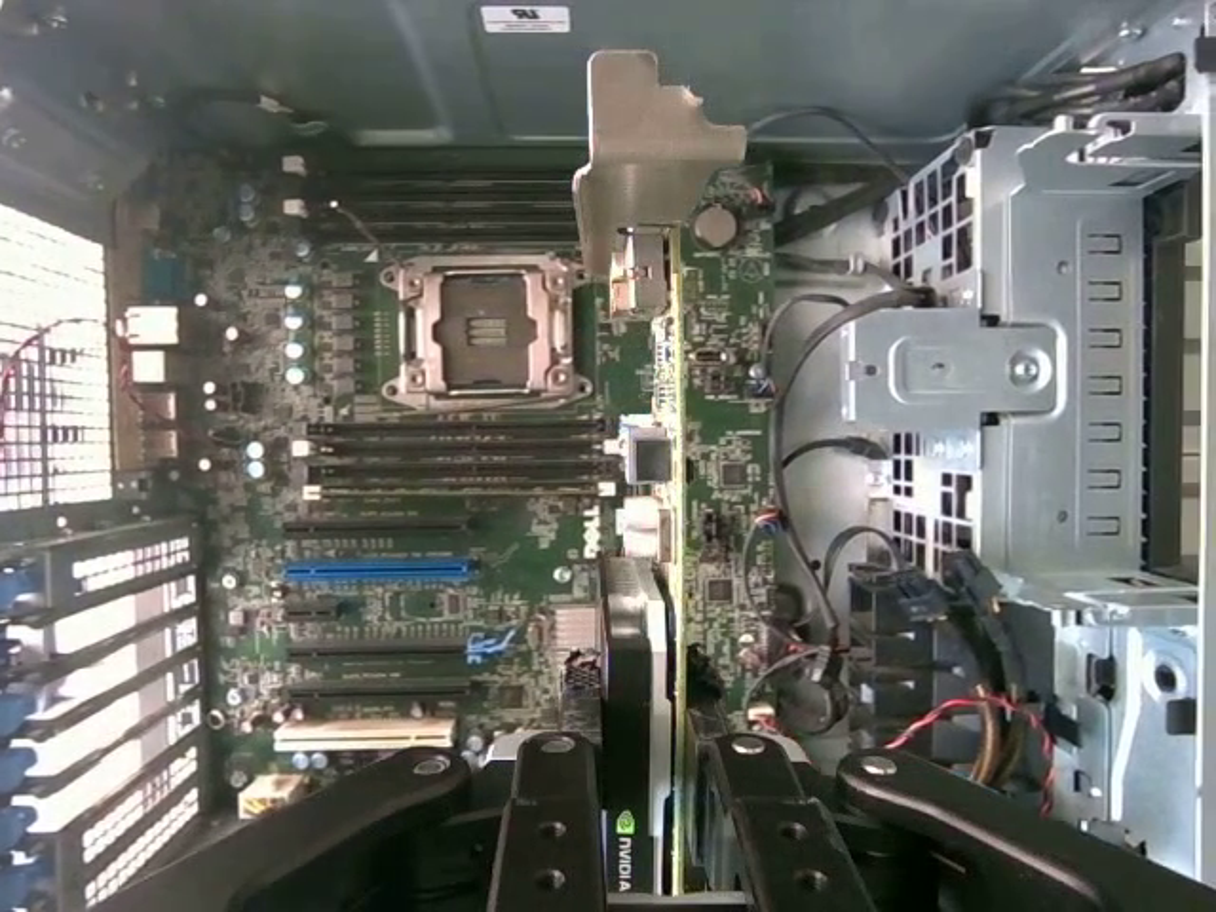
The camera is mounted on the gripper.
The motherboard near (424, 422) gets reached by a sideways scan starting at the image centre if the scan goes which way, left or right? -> left
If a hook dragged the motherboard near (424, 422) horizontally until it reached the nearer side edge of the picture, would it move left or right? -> left
